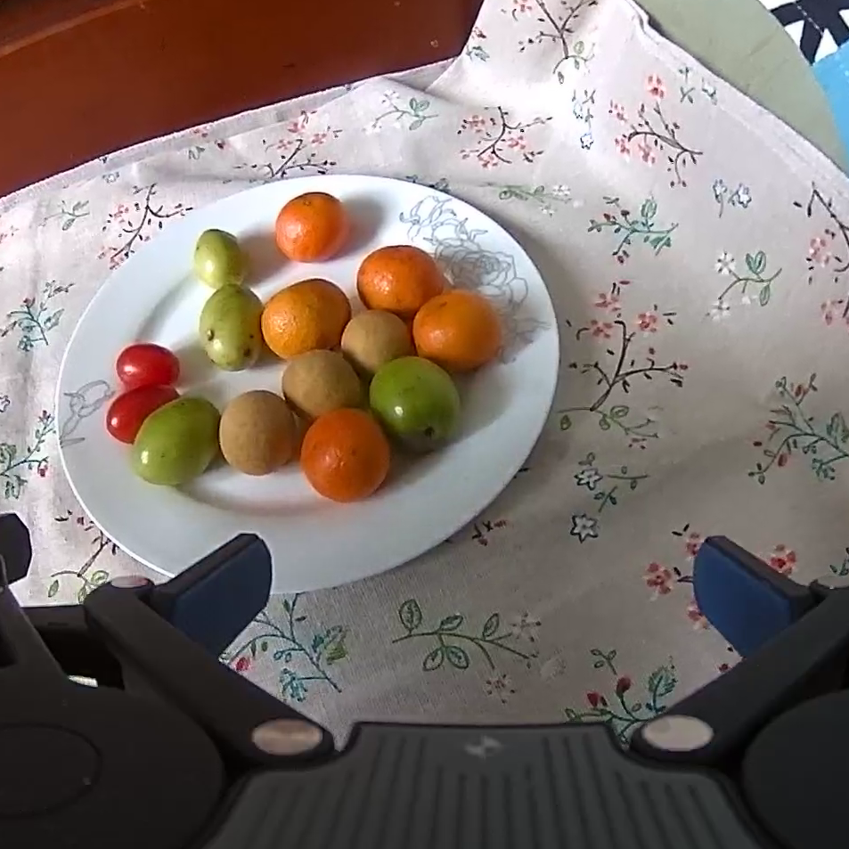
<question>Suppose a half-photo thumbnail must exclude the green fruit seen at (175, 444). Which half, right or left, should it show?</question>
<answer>right</answer>
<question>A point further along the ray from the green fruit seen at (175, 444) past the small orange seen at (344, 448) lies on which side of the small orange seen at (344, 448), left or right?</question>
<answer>right</answer>
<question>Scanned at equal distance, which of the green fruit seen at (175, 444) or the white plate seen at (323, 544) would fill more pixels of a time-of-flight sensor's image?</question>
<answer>the white plate</answer>
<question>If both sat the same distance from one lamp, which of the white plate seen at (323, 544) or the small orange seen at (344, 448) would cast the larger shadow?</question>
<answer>the white plate</answer>
